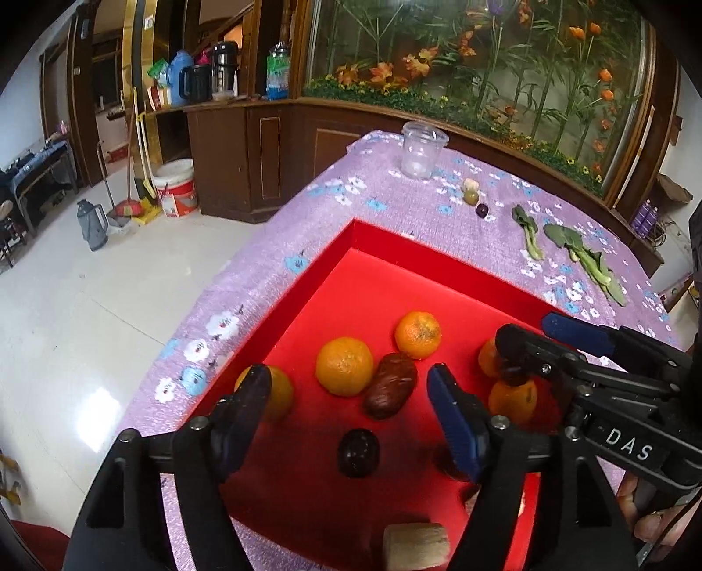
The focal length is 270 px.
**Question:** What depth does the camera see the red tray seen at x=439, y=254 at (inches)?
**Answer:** 8.8 inches

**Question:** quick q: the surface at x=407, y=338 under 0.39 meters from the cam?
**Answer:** Yes

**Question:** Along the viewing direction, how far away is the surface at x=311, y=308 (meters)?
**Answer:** 0.205 meters

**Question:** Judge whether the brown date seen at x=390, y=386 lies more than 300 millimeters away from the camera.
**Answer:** No

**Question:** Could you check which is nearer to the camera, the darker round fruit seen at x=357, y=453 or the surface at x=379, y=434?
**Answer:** The darker round fruit seen at x=357, y=453

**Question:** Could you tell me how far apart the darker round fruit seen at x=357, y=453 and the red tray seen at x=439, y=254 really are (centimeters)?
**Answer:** 17.2 centimeters

